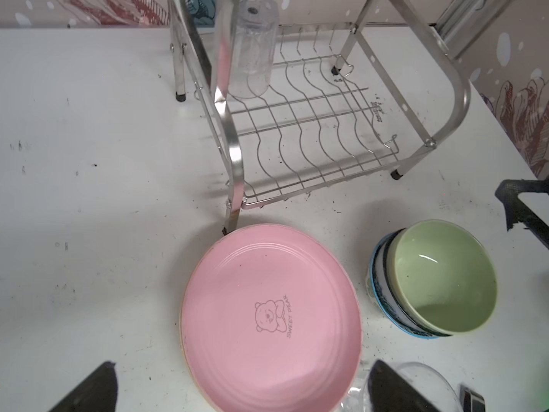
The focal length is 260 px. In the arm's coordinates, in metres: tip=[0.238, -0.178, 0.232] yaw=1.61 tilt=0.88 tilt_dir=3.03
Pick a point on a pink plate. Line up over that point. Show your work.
Pink plate: at (272, 334)
Where the gripper would land: (206, 354)
Gap right in the picture ≈ 0.075 m
Gap up in the picture ≈ 0.018 m
Picture right, in the arm's axes = (cos(yaw), sin(yaw)) = (cos(1.61), sin(1.61)) = (-0.039, 0.999)
Picture up, in the arm's axes = (-sin(yaw), cos(yaw)) = (-0.999, -0.039)
Move = gap right * picture right + gap up * picture up = 0.075 * (-0.039, 0.999) + 0.018 * (-0.999, -0.039) = (-0.021, 0.074) m
Target = tip + move = (0.238, -0.178) + (-0.021, 0.074) = (0.217, -0.104) m
Distance to move = sqrt((-0.021)^2 + 0.074^2) = 0.077 m
Lined up to begin with (within 0.02 m)? 0.077 >= 0.02, so no
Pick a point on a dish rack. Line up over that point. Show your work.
Dish rack: at (302, 131)
Where the gripper would land: (206, 354)
Gap right in the picture ≈ 0.151 m
Gap up in the picture ≈ 0.319 m
Picture right, in the arm's axes = (cos(yaw), sin(yaw)) = (cos(1.61), sin(1.61)) = (-0.039, 0.999)
Picture up, in the arm's axes = (-sin(yaw), cos(yaw)) = (-0.999, -0.039)
Move = gap right * picture right + gap up * picture up = 0.151 * (-0.039, 0.999) + 0.319 * (-0.999, -0.039) = (-0.325, 0.138) m
Target = tip + move = (0.238, -0.178) + (-0.325, 0.138) = (-0.087, -0.040) m
Distance to move = sqrt((-0.325)^2 + 0.138^2) = 0.353 m
Lined up to begin with (within 0.02 m)? 0.353 >= 0.02, so no
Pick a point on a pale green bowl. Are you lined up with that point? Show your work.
Pale green bowl: at (440, 272)
Where the gripper would land: (206, 354)
Gap right in the picture ≈ 0.280 m
Gap up in the picture ≈ 0.083 m
Picture right, in the arm's axes = (cos(yaw), sin(yaw)) = (cos(1.61), sin(1.61)) = (-0.039, 0.999)
Picture up, in the arm's axes = (-sin(yaw), cos(yaw)) = (-0.999, -0.039)
Move = gap right * picture right + gap up * picture up = 0.280 * (-0.039, 0.999) + 0.083 * (-0.999, -0.039) = (-0.094, 0.276) m
Target = tip + move = (0.238, -0.178) + (-0.094, 0.276) = (0.144, 0.098) m
Distance to move = sqrt((-0.094)^2 + 0.276^2) = 0.292 m
Lined up (within 0.02 m)? 0.292 >= 0.02, so no
